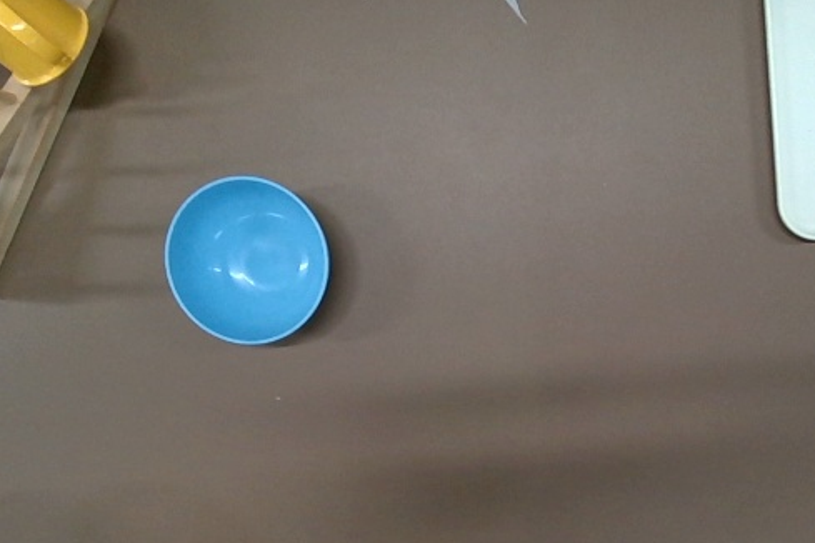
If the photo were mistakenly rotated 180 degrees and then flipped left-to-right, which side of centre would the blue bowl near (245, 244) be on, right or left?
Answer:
left
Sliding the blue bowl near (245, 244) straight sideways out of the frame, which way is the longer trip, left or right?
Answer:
right
